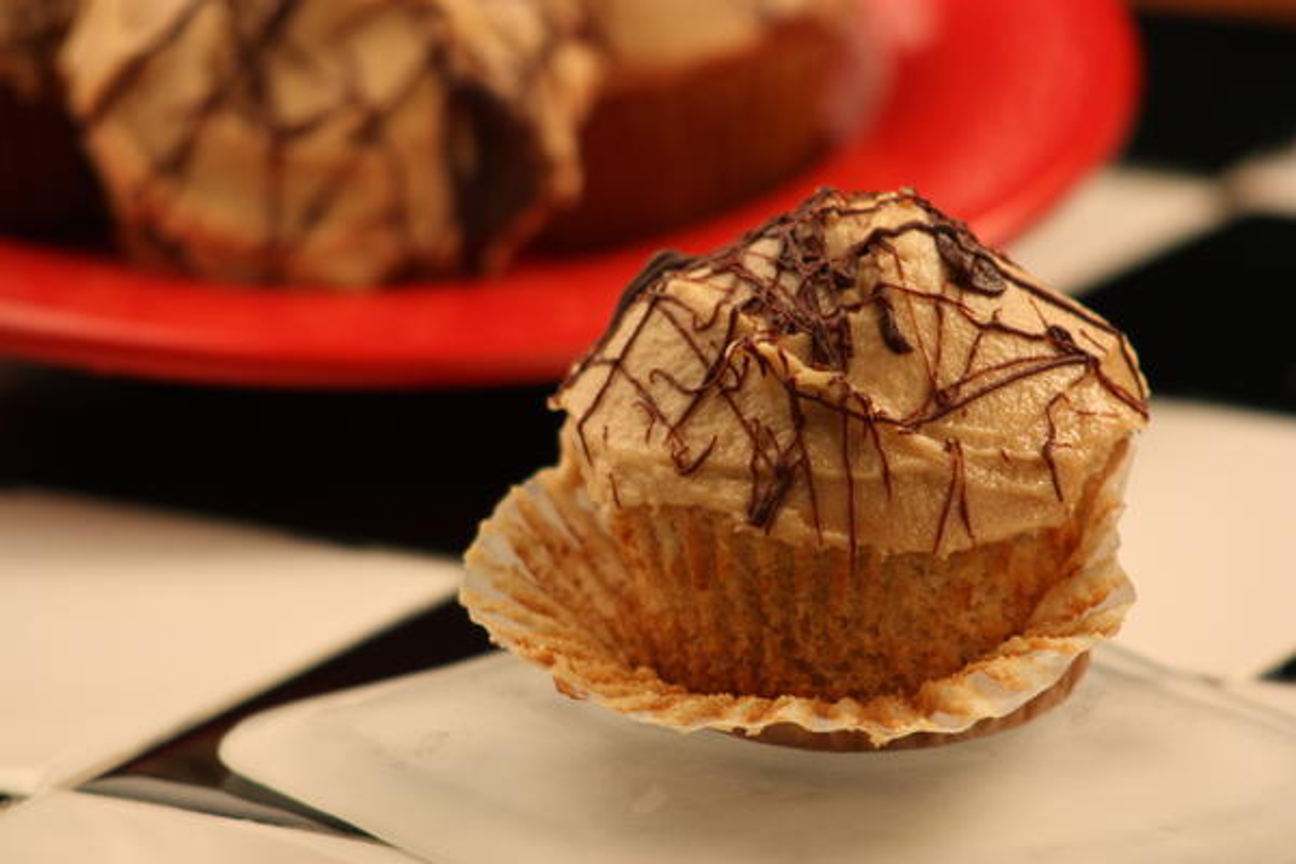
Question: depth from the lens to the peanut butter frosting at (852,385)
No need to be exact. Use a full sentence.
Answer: The peanut butter frosting at (852,385) sits 330 millimeters from the camera.

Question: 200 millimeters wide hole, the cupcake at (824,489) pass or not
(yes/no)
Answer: yes

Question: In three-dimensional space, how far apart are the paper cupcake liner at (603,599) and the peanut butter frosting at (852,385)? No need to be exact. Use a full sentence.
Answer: A string stretched from the paper cupcake liner at (603,599) to the peanut butter frosting at (852,385) would measure 48 millimeters.

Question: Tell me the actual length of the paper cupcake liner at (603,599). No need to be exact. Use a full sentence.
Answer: Measured end to end, the paper cupcake liner at (603,599) is approximately 74 millimeters.

